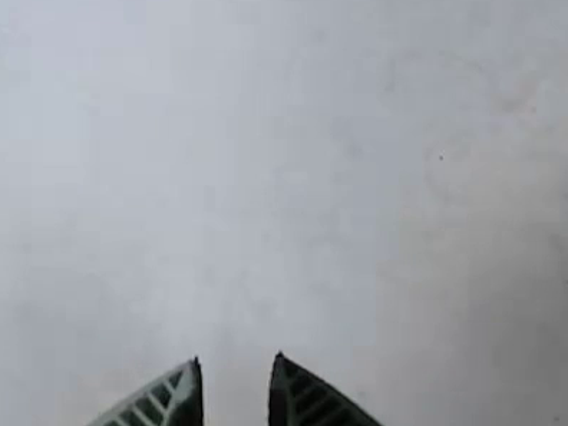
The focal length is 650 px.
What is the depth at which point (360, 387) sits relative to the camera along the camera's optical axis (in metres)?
0.163

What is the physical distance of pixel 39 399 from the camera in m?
0.185

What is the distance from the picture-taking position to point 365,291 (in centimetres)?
17.1

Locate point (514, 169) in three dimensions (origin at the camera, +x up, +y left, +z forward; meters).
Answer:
(0.011, -0.058, 0.174)

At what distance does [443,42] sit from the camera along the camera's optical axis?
0.188m

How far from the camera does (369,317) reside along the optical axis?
169mm

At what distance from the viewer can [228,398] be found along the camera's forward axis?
0.171 m

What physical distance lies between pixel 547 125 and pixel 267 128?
73 mm

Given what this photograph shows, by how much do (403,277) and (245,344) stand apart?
4.5 centimetres

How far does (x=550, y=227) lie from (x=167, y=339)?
0.339 feet

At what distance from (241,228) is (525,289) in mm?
74

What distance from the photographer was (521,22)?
0.186m

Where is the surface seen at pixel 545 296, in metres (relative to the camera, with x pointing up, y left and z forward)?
(-0.020, -0.062, 0.163)

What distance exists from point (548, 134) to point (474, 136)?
1.8 cm

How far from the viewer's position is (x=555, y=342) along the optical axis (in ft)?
0.522

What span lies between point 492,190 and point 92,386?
122 mm

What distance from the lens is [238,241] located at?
0.601 ft

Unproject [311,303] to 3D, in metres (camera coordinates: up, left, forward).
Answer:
(-0.024, -0.007, 0.173)
